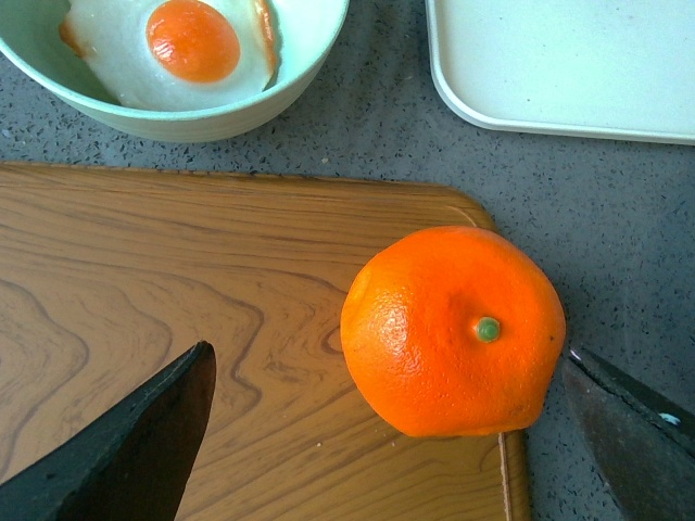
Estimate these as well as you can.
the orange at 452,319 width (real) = 7 centimeters
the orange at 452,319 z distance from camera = 13 centimeters
